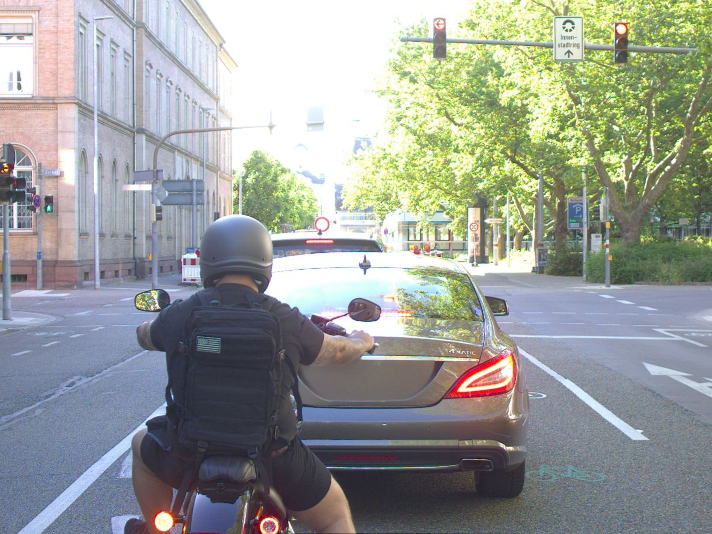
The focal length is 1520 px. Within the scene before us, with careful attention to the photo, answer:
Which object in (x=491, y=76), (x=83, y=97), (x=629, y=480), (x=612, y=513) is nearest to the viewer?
(x=612, y=513)

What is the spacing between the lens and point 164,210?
63606 millimetres

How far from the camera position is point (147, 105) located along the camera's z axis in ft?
199

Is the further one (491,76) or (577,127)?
(491,76)

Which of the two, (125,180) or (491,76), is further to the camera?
(491,76)

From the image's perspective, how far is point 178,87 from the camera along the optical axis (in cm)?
6791

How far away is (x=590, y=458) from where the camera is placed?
1076 centimetres

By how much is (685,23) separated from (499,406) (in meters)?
44.4

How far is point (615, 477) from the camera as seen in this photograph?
9.86 metres

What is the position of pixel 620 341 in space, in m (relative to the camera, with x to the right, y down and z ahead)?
(4.13, 1.16, 23.82)

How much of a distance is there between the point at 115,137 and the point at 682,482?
45373mm

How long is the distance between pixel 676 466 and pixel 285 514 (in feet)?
20.5

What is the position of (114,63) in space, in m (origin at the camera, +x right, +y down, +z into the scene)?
(-8.52, -7.11, 53.87)

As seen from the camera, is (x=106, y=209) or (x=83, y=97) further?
(x=106, y=209)

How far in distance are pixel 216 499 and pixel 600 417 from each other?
355 inches

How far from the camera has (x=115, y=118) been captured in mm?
53268

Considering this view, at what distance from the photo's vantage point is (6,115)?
4847 centimetres

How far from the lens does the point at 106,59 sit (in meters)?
51.7

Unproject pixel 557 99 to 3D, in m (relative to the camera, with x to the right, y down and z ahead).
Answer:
(7.66, -6.33, 57.83)

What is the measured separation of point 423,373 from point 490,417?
42 centimetres

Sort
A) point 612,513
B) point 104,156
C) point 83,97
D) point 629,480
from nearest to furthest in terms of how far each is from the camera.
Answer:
point 612,513 → point 629,480 → point 83,97 → point 104,156

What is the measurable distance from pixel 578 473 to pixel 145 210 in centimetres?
5112

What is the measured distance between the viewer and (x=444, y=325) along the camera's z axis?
8.02m
